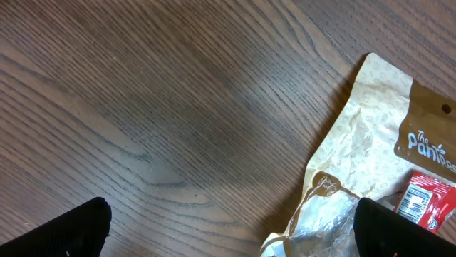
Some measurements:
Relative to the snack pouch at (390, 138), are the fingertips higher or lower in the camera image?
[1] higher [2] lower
[2] lower
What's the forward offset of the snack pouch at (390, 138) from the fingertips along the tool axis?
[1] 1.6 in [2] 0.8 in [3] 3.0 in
[3] 3.0 in
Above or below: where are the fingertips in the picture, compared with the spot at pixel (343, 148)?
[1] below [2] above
[1] below
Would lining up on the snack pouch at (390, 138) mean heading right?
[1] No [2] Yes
[2] Yes
